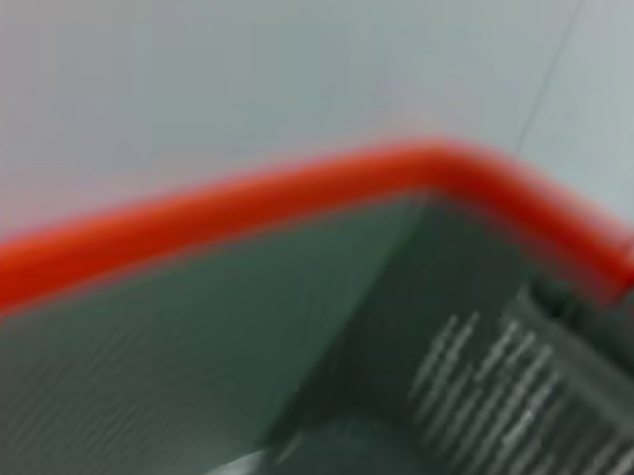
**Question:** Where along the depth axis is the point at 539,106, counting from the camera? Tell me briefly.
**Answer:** 0.443 m from the camera.

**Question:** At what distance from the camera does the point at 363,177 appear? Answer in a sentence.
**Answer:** It's about 0.349 m away.

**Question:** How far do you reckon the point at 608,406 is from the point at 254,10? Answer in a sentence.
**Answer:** I get 0.245 m.

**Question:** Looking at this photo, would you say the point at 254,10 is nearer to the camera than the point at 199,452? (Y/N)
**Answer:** Y

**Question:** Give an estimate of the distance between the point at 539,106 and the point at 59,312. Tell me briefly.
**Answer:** About 0.315 m.

